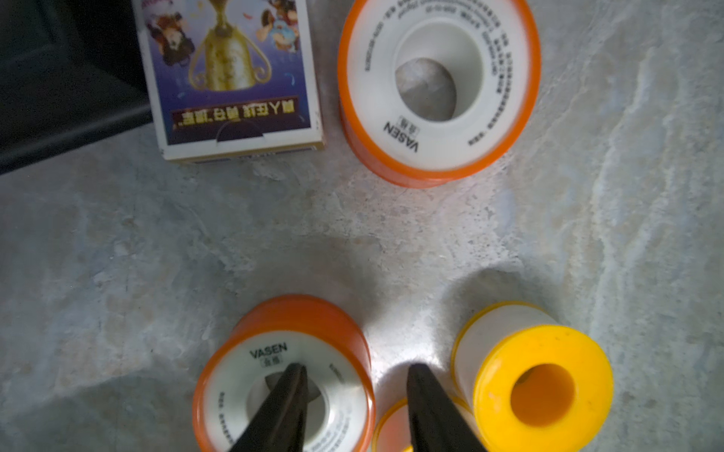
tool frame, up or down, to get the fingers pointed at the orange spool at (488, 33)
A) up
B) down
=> A) up
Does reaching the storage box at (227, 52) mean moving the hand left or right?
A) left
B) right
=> A) left
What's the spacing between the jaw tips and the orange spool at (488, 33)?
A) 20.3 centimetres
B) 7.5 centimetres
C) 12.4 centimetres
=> C) 12.4 centimetres
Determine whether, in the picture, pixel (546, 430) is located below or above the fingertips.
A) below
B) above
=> A) below
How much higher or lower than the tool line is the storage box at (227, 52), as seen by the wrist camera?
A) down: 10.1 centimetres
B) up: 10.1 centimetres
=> B) up: 10.1 centimetres
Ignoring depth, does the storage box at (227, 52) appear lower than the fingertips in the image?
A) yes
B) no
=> B) no
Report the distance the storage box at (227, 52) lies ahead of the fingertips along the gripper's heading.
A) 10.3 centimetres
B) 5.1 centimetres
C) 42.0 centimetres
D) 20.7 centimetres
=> B) 5.1 centimetres
